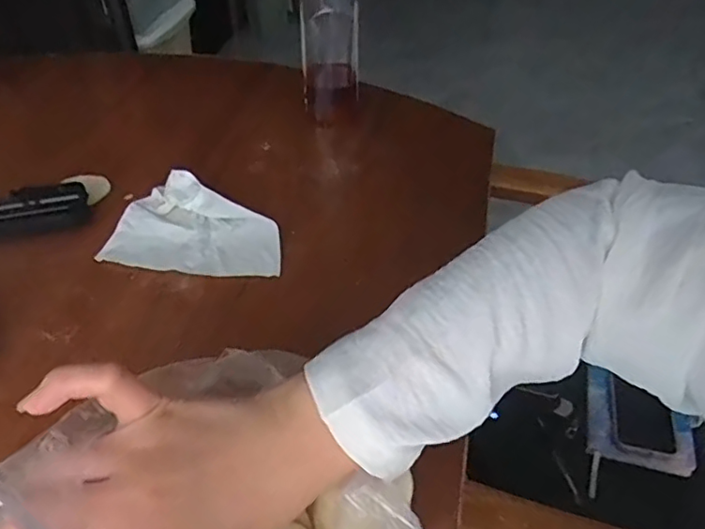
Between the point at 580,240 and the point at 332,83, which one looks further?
the point at 332,83

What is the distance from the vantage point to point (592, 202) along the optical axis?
32.8 centimetres

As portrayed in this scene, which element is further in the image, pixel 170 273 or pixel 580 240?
pixel 170 273

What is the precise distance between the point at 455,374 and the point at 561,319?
0.07 meters

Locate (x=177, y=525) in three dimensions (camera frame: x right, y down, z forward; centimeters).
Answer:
(-7.2, 10.7, 23.8)

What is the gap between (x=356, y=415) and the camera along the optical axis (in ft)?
0.91

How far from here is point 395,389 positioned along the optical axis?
28.4cm

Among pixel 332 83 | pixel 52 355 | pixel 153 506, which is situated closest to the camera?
pixel 153 506

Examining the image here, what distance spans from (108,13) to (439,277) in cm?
124.2

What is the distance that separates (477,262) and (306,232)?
0.25m

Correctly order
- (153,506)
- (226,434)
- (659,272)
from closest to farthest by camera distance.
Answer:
(153,506)
(226,434)
(659,272)

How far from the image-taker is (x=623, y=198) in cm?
32.2

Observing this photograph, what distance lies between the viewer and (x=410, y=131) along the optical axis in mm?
696

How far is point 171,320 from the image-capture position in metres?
0.46

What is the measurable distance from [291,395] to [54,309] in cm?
28.7

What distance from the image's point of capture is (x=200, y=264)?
0.51m

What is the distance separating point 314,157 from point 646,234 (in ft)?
1.32

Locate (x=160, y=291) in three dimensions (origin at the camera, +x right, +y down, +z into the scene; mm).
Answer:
(-160, 22, 482)

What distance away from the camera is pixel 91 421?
0.25 m

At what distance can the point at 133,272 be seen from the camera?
1.640 feet

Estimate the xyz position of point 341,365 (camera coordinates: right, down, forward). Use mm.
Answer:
(-5, 50, 290)

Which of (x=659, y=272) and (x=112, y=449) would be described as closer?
(x=112, y=449)

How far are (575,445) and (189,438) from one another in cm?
66.7
